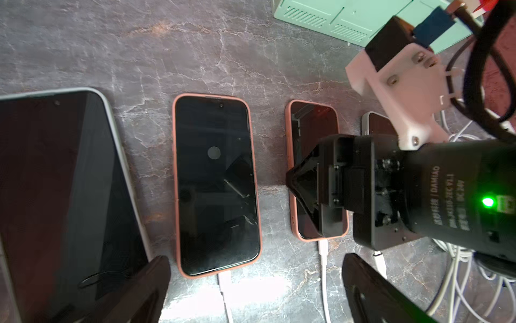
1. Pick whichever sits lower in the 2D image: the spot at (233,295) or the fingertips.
the spot at (233,295)
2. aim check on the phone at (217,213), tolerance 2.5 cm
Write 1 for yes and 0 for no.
0
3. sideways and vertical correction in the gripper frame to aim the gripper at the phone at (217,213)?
3.4 cm left, 2.5 cm down
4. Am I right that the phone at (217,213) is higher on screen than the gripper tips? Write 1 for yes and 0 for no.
1
